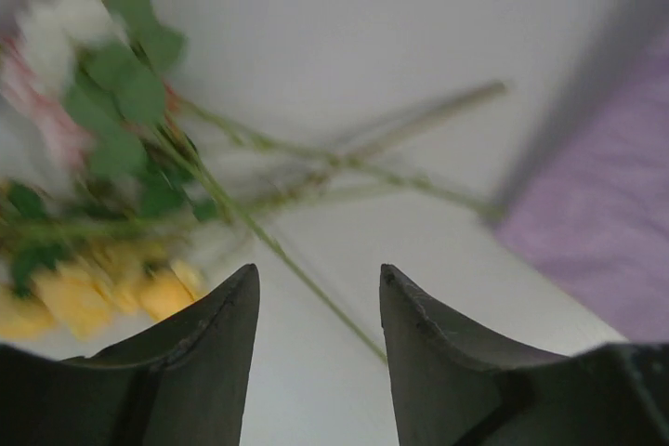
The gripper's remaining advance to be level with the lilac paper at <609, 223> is 114 mm.
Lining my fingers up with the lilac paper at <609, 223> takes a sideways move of 225 mm to the right.
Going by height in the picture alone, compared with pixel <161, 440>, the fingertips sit higher.
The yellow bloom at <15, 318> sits 291 mm from the gripper's fingertips.
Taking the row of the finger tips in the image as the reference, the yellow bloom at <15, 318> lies below it.
